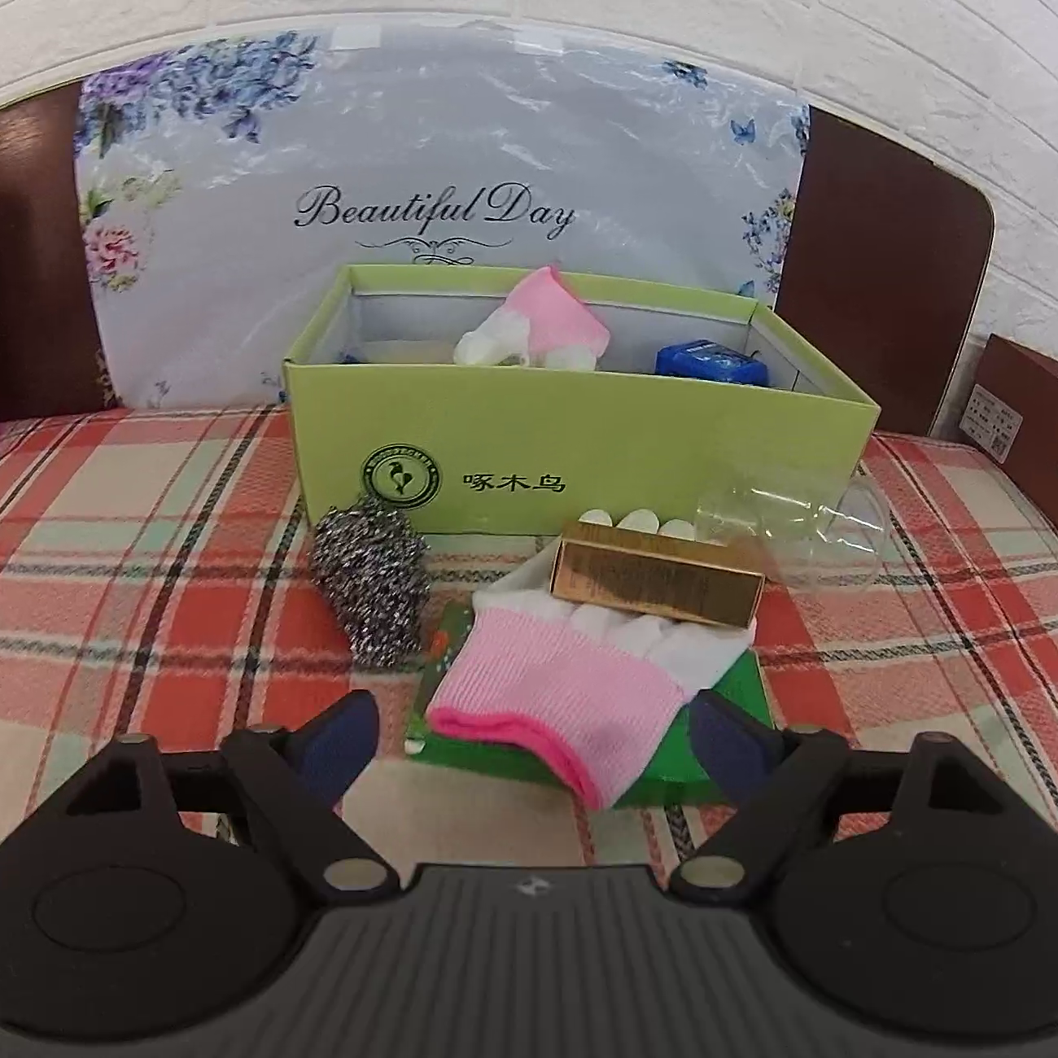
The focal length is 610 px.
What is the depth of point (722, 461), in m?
0.271
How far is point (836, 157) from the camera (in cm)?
31.7
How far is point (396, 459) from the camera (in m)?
0.255
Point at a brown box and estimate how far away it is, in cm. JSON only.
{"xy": [673, 578], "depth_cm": 22.7}
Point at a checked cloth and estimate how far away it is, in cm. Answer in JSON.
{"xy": [113, 574], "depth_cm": 23.9}
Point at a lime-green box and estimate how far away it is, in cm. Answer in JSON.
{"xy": [479, 449], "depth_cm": 25.7}
